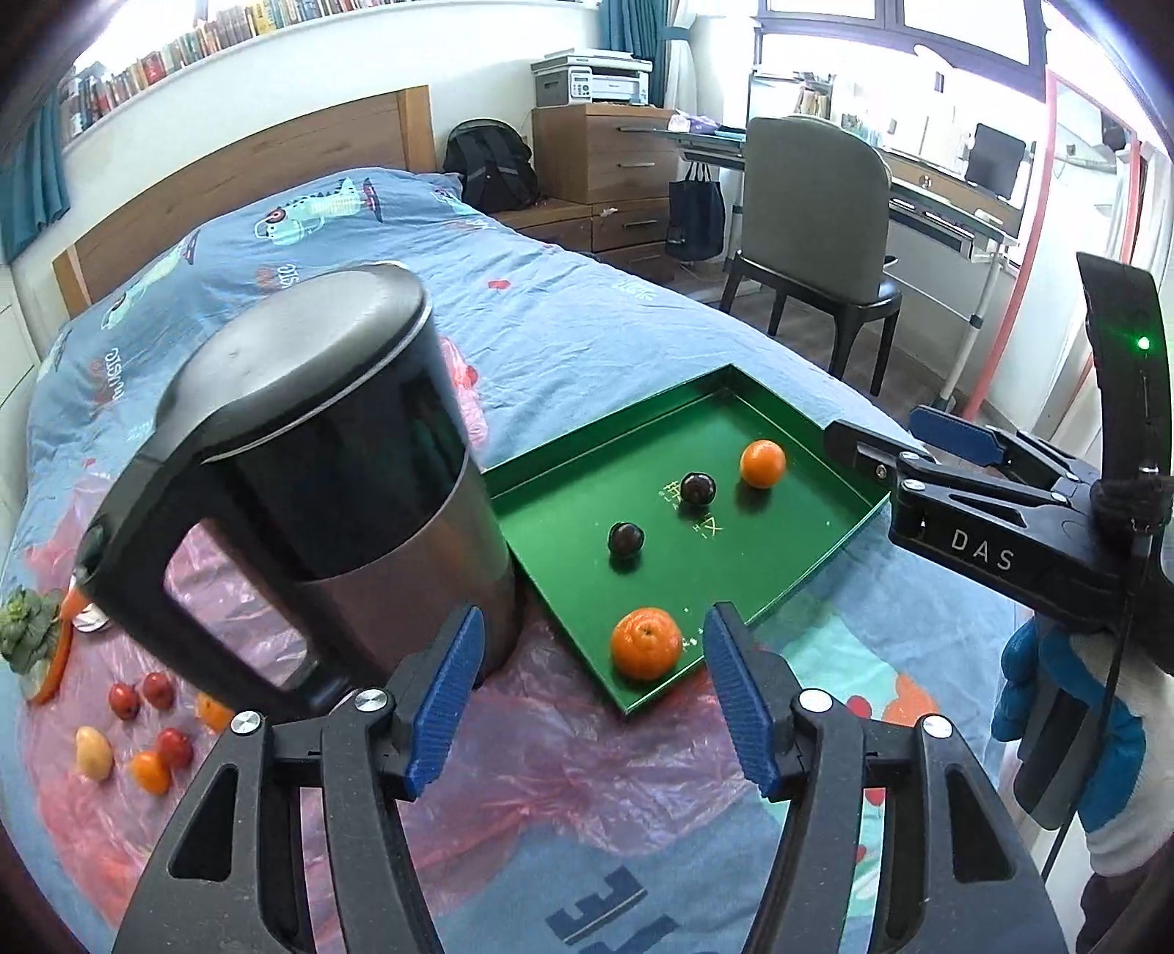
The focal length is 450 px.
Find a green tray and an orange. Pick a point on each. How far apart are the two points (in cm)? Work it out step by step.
Green tray: at (617, 468), depth ≈ 39.8 cm
Orange: at (646, 641), depth ≈ 25.7 cm
Offset in the image plane ≈ 11.1 cm
Depth offset = 39.8 − 25.7 = 14.1 cm
Total distance = √(offset in the image plane² + depth offset²) = √(11.1² + 14.1²) = 17.9 cm
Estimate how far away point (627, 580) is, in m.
0.33
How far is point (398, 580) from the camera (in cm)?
17.9
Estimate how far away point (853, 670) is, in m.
0.26
